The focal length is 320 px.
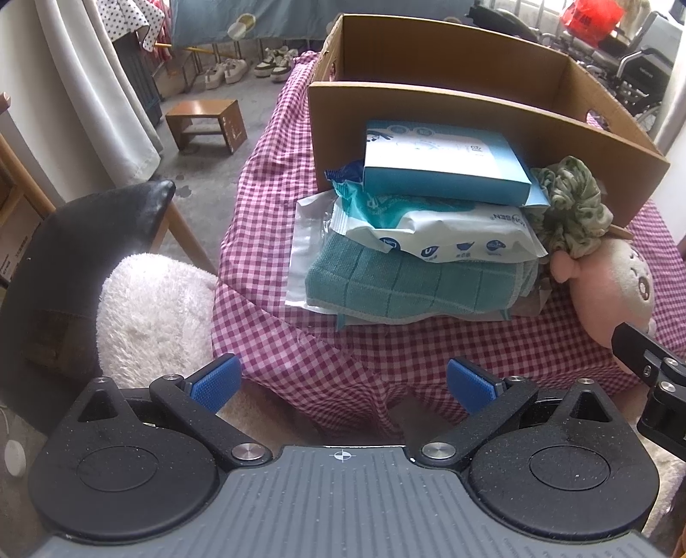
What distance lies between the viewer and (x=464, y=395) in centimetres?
11.1

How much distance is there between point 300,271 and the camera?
0.245 m

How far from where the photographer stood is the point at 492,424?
69mm

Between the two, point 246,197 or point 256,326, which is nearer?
point 256,326

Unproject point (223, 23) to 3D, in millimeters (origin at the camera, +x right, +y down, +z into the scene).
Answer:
(-664, -1419, 1242)

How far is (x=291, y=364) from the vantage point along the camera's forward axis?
21.2cm

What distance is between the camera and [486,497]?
0.043m

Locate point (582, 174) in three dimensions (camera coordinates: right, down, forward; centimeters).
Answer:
(17.6, -7.9, 17.8)

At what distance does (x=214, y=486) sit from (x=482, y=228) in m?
0.175

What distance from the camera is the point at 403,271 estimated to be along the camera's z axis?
0.201m

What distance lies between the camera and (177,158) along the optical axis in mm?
1071

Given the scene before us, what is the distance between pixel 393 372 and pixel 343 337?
0.139 feet

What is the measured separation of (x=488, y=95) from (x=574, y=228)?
32.8 centimetres

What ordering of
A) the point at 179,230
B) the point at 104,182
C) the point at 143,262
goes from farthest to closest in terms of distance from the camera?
the point at 104,182 > the point at 179,230 > the point at 143,262

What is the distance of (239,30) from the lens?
1292 millimetres

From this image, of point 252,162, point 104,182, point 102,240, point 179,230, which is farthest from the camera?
point 104,182

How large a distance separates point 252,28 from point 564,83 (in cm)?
166.1

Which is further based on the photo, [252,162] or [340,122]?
[252,162]

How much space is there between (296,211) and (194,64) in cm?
192.4

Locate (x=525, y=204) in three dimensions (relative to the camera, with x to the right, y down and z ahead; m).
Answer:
(0.118, -0.051, 0.181)

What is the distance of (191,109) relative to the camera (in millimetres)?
952

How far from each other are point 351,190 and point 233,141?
1027 millimetres

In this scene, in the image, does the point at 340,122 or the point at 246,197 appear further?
the point at 246,197
